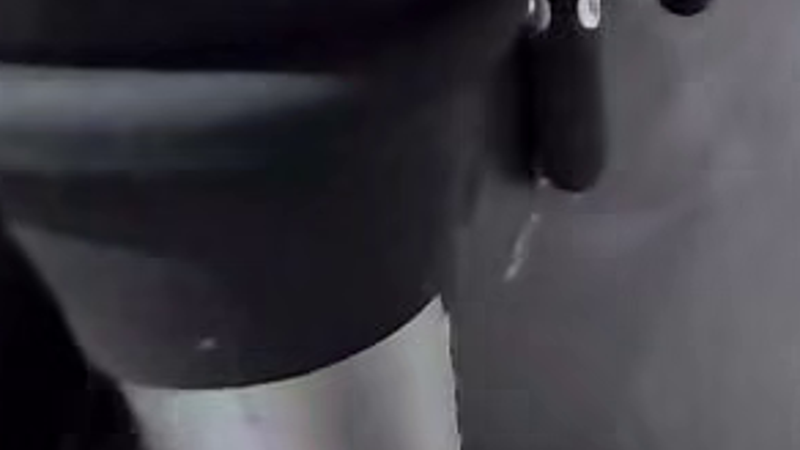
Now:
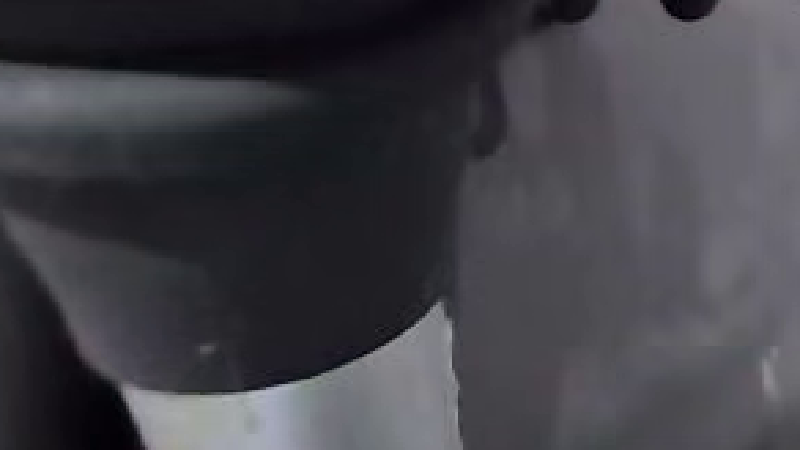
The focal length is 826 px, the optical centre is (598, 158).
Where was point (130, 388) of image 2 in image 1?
on the gripper
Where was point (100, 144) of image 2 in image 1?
on the gripper
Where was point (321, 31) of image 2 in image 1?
on the gripper
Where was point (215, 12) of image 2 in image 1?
on the gripper
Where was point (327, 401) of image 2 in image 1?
on the gripper
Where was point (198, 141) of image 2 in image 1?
on the gripper
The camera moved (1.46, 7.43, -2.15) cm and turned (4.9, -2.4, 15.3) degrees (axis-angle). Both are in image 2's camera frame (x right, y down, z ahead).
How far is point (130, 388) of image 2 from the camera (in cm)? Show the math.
Match in image 1: it moves with the camera, so can't triangulate
Depth ≈ 6.0 cm
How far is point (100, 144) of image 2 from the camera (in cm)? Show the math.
Match in image 1: it moves with the camera, so can't triangulate
Depth ≈ 4.9 cm
